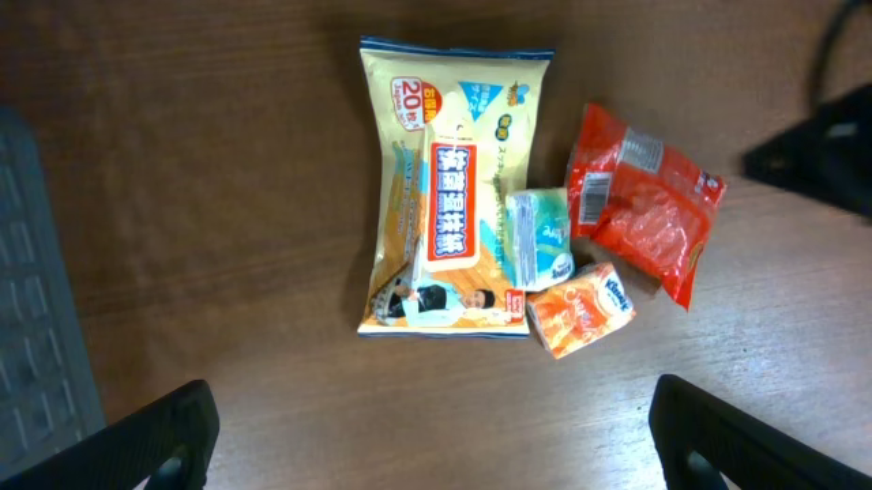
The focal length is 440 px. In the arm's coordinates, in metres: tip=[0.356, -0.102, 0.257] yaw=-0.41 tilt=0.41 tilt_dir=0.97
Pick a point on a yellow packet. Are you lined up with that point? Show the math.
Yellow packet: at (453, 95)
Where the gripper would land: (409, 276)
Gap right in the picture ≈ 0.028 m
Gap up in the picture ≈ 0.123 m
Picture right, in the arm's axes = (cos(yaw), sin(yaw)) = (cos(-0.41), sin(-0.41)) = (0.917, -0.399)
Picture up, in the arm's axes = (-sin(yaw), cos(yaw)) = (0.399, 0.917)
Move = gap right * picture right + gap up * picture up = 0.028 * (0.917, -0.399) + 0.123 * (0.399, 0.917) = (0.075, 0.102) m
Target = tip + move = (0.356, -0.102) + (0.075, 0.102) = (0.431, 0.000) m
Length of the move = sqrt(0.075^2 + 0.102^2) = 0.127 m
Lined up (within 0.02 m)? 0.127 >= 0.02, so no
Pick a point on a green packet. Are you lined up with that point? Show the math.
Green packet: at (537, 211)
Where the gripper would land: (409, 276)
Gap right in the picture ≈ 0.091 m
Gap up in the picture ≈ 0.047 m
Picture right, in the arm's axes = (cos(yaw), sin(yaw)) = (cos(-0.41), sin(-0.41)) = (0.917, -0.399)
Picture up, in the arm's axes = (-sin(yaw), cos(yaw)) = (0.399, 0.917)
Move = gap right * picture right + gap up * picture up = 0.091 * (0.917, -0.399) + 0.047 * (0.399, 0.917) = (0.102, 0.007) m
Target = tip + move = (0.356, -0.102) + (0.102, 0.007) = (0.458, -0.095) m
Length of the move = sqrt(0.102^2 + 0.007^2) = 0.102 m
Lined up (within 0.02 m)? 0.102 >= 0.02, so no
